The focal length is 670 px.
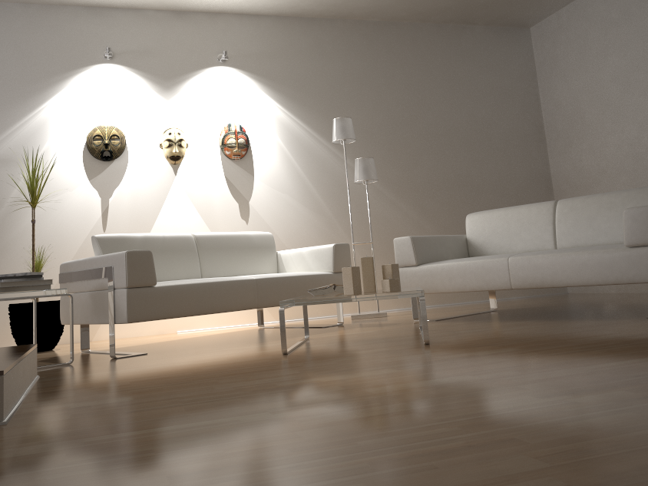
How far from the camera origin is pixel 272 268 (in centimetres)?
519

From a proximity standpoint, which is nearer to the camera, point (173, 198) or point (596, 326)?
point (596, 326)

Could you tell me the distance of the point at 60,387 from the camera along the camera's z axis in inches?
109

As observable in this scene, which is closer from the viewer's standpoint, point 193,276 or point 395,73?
point 193,276

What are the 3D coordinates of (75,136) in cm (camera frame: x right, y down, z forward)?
(-205, -88, 547)

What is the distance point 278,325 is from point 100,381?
2.69 metres

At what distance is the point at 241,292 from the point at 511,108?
3.96m

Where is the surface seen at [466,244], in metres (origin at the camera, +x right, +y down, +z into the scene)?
(1.05, 0.01, 5.00)

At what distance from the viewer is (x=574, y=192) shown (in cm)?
661

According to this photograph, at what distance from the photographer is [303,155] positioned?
6.09 m

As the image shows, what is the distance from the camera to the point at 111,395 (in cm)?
244

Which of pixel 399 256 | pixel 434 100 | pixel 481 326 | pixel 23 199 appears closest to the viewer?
pixel 481 326

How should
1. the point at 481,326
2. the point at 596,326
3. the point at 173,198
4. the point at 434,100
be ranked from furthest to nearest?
the point at 434,100 → the point at 173,198 → the point at 481,326 → the point at 596,326

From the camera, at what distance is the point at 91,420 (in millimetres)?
1980

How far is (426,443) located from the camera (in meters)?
1.42

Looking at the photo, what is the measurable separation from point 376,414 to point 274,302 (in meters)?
2.69

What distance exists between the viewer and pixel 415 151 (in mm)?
6450

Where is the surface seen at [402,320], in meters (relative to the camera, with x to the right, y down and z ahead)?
(0.56, 0.55, 4.93)

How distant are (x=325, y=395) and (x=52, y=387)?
51.3 inches

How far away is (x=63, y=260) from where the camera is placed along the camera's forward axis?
5.38 metres

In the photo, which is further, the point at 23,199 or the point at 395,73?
the point at 395,73

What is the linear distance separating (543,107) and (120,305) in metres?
4.98

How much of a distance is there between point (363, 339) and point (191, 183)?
2.63m
